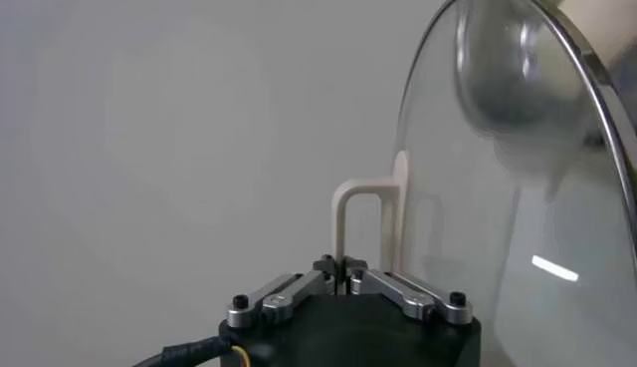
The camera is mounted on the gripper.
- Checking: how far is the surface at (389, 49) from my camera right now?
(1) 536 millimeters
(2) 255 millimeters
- (1)
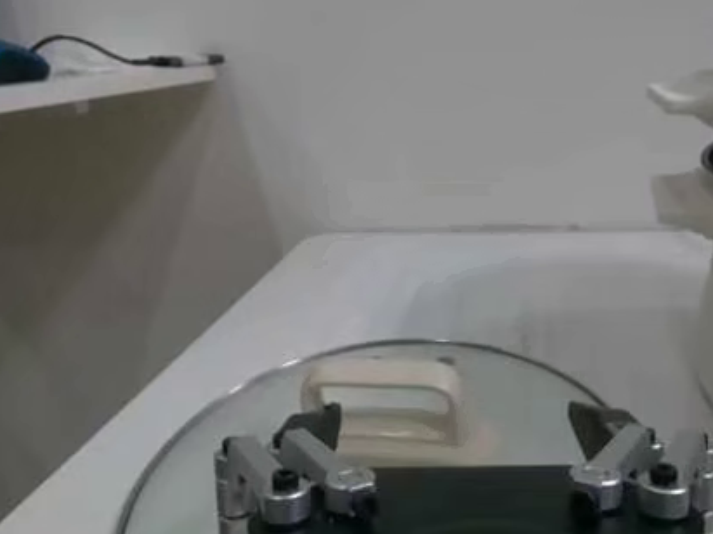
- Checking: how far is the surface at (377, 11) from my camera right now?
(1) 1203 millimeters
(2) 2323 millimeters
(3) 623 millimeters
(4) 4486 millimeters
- (3)
